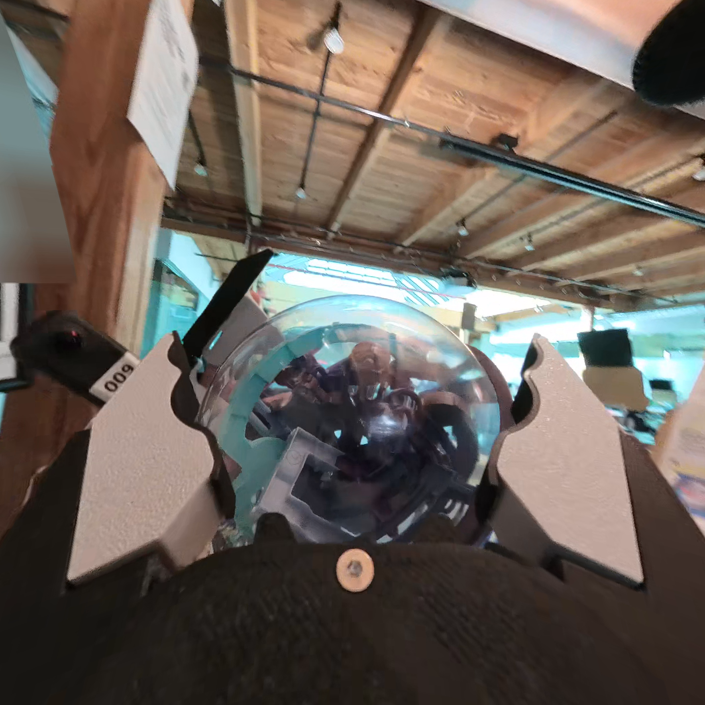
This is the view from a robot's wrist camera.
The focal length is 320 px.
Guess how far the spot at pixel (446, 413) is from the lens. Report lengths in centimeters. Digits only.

14.2

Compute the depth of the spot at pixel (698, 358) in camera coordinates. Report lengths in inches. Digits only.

183.3

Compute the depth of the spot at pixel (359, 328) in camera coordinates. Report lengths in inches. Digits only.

6.2

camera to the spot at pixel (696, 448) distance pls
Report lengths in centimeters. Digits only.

45.6

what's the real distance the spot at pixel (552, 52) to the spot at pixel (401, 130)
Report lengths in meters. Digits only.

2.172

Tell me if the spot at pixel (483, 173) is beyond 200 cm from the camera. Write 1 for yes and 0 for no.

1

